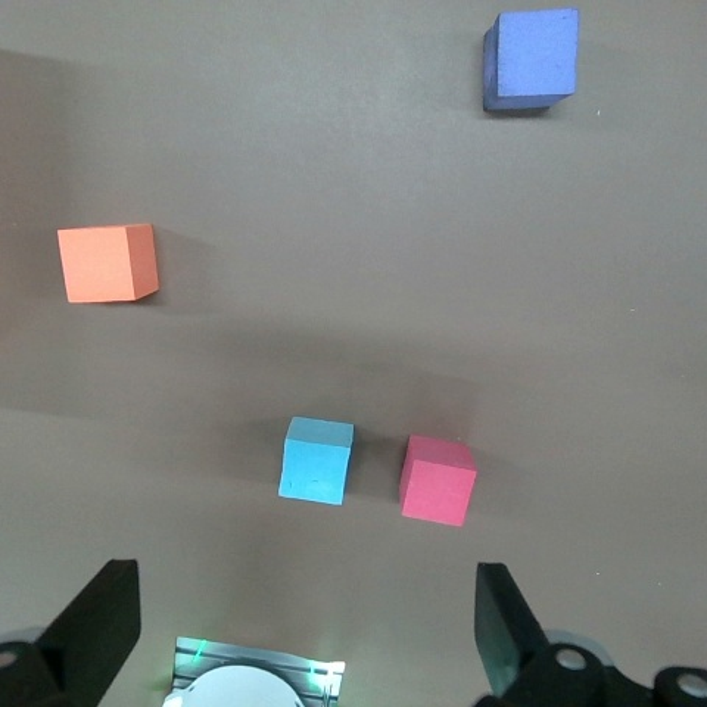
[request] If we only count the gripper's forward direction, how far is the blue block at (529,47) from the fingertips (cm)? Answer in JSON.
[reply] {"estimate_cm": 28.7}
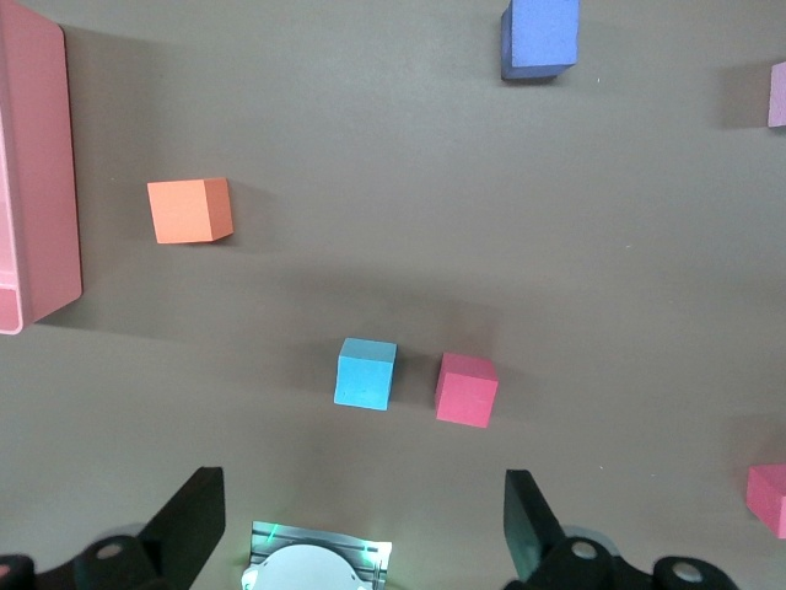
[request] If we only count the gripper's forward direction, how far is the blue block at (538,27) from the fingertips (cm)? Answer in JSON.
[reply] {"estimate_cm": 28.6}
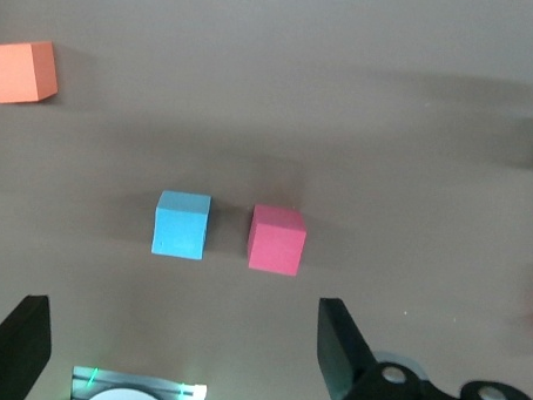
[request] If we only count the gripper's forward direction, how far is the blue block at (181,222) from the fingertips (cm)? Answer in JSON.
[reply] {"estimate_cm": 36.0}
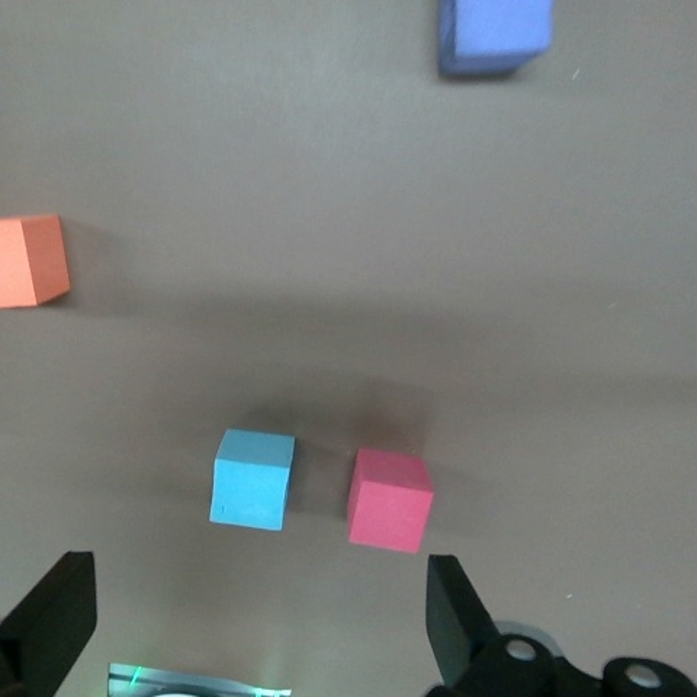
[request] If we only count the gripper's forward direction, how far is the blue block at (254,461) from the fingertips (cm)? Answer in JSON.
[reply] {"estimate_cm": 28.9}
